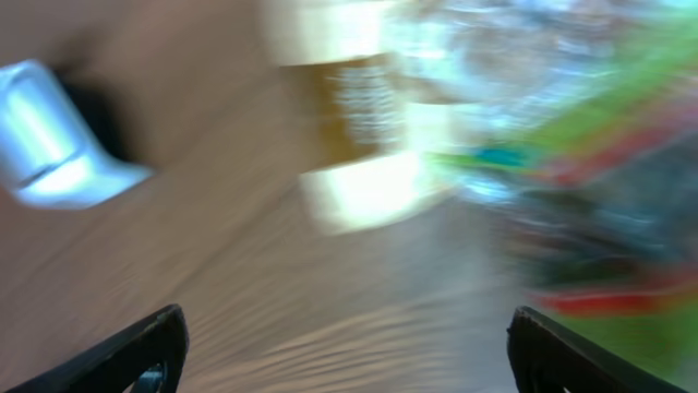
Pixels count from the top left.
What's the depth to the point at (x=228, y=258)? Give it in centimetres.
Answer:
32.6cm, roughly.
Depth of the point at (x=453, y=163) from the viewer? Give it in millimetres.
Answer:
Approximately 239mm.
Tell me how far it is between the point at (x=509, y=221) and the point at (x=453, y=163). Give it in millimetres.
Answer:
~52mm
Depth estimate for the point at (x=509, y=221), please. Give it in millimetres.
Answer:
228mm.
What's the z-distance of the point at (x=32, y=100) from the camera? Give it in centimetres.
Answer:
It's about 30.3cm away.
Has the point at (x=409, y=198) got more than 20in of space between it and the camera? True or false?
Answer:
False
